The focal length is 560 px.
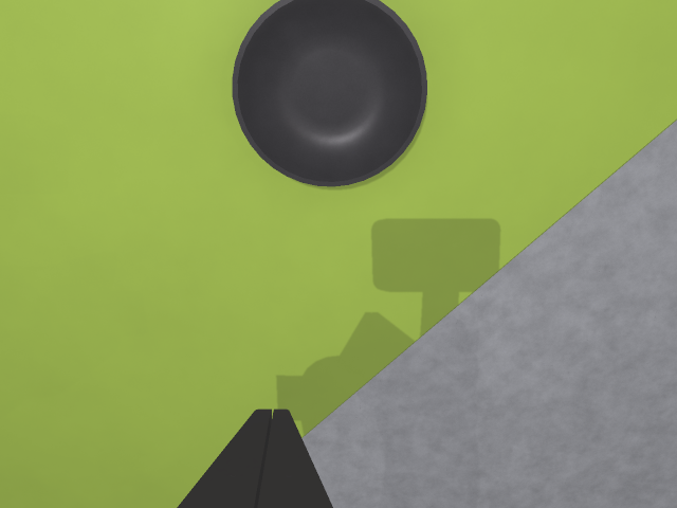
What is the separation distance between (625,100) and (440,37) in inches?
4.70

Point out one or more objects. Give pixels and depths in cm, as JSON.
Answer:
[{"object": "bowl", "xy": [329, 89], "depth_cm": 32.5}]

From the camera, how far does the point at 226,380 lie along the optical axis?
42.4cm

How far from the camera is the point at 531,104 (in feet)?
1.101

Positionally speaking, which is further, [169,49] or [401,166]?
[401,166]

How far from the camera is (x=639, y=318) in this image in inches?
58.50

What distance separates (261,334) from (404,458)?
143.0cm

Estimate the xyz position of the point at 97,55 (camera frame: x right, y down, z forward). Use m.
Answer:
(-0.136, -0.112, 0.318)

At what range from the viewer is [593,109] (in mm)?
338

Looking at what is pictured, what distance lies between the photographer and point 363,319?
1.318ft

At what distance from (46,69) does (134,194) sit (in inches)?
3.35

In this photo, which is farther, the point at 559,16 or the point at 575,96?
the point at 575,96

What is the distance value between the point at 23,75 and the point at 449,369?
1386 millimetres

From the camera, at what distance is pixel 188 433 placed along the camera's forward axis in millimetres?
447

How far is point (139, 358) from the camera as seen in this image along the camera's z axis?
41.3cm

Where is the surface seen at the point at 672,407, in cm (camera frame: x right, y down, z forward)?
(97.0, 44.7, 163.0)

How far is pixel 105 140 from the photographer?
340 mm
